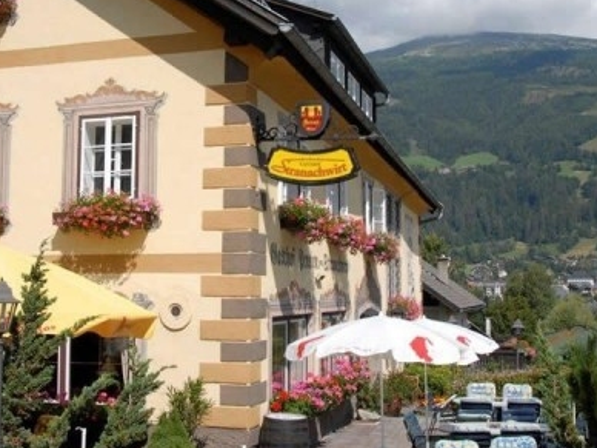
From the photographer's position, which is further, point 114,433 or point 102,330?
point 102,330

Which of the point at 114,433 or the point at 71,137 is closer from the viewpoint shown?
the point at 114,433

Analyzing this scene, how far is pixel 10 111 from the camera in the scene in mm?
13349

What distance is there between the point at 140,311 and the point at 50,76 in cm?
442

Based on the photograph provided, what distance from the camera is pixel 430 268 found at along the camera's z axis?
1731 inches

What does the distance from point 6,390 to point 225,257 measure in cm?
639

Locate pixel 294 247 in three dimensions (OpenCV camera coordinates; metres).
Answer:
(-0.06, 0.35, 14.31)

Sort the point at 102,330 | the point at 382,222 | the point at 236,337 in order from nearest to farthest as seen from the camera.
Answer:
the point at 102,330, the point at 236,337, the point at 382,222

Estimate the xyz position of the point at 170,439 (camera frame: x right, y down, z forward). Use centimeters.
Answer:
(-90, 151, 672)

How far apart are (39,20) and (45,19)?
101 mm

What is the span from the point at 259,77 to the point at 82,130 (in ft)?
8.33

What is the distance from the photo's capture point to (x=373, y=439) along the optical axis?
15977mm

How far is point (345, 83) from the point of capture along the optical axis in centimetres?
2124

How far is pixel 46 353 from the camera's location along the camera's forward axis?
19.7 ft

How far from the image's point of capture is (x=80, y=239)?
12.9 meters

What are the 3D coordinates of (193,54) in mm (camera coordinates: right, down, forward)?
(-1395, -2239, 12524)

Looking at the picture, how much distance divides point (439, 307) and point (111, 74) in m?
29.2

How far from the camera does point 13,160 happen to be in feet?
43.6

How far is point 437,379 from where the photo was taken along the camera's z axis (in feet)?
76.1

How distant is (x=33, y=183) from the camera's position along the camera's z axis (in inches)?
519

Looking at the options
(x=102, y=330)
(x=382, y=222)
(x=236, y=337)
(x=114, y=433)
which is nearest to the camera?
(x=114, y=433)

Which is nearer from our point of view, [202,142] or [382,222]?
[202,142]

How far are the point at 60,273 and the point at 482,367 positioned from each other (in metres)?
24.6
